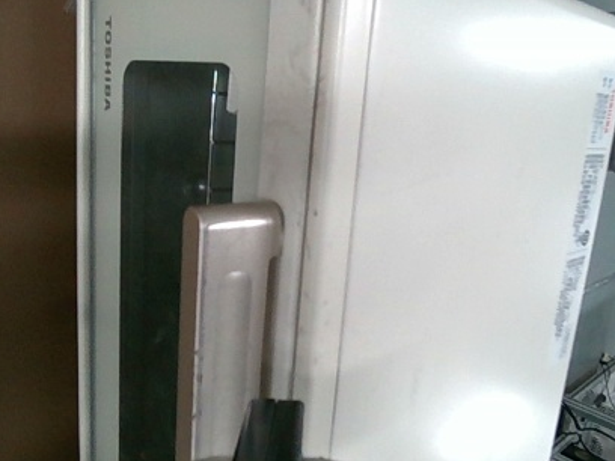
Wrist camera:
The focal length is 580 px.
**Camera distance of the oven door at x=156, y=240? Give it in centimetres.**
Approximately 24.1 centimetres

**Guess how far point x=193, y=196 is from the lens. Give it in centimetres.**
Approximately 21.4 centimetres

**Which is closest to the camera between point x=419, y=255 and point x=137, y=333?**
Point x=419, y=255

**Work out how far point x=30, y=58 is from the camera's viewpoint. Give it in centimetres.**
Approximately 29.6 centimetres

